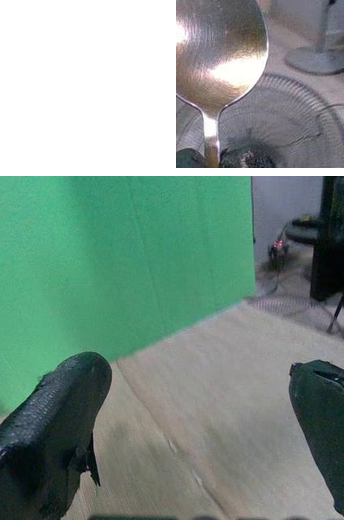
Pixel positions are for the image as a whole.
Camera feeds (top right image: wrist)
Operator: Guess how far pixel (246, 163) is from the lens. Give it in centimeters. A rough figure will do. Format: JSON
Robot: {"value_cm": 8}
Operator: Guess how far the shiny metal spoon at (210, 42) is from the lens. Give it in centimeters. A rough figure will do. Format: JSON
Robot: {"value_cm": 12}
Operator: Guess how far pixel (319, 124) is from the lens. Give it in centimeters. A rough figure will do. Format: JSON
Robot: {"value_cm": 82}
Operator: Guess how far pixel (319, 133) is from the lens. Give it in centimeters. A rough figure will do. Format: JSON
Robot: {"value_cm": 82}
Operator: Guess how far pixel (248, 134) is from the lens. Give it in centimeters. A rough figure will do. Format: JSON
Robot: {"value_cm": 82}
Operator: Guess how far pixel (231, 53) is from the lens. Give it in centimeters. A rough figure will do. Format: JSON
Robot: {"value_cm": 12}
